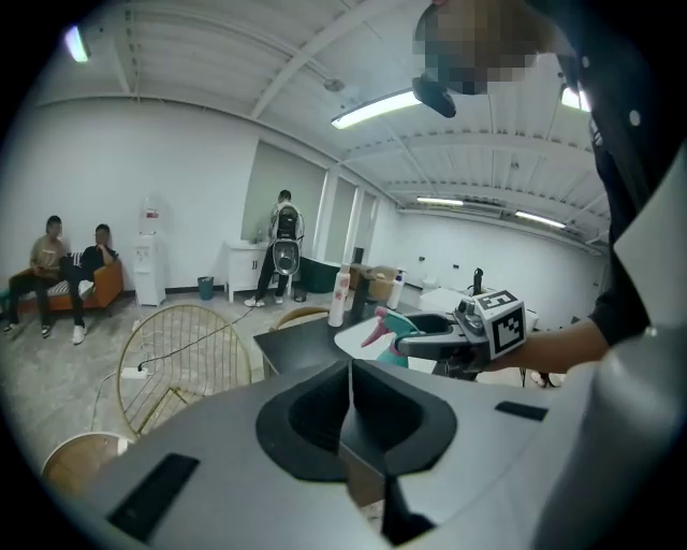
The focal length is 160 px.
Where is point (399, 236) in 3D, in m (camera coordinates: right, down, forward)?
(1.759, -1.306, 5.026)

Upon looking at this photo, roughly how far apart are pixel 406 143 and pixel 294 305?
9.904 ft

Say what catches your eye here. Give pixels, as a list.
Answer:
- orange sofa (108, 286)

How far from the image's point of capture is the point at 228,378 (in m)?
0.962

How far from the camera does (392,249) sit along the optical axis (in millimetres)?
5285

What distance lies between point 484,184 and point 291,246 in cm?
378.5

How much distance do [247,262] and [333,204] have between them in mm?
2240

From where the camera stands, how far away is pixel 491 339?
0.513ft

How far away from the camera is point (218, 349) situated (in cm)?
121.3

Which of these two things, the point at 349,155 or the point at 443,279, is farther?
the point at 443,279

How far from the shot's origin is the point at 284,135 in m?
2.160

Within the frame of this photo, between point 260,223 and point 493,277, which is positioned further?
point 493,277

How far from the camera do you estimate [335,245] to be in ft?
12.426

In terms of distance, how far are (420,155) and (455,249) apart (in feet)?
9.156

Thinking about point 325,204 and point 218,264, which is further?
point 325,204

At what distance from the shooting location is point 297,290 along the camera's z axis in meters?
2.722

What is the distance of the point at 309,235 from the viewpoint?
3267mm

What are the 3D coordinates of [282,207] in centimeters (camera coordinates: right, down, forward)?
(-76.3, -84.3, 181.0)
